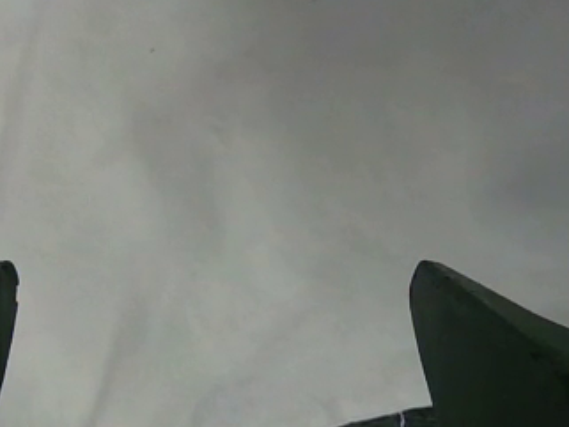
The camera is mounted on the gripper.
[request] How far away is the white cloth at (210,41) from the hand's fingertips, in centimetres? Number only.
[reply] 6.6
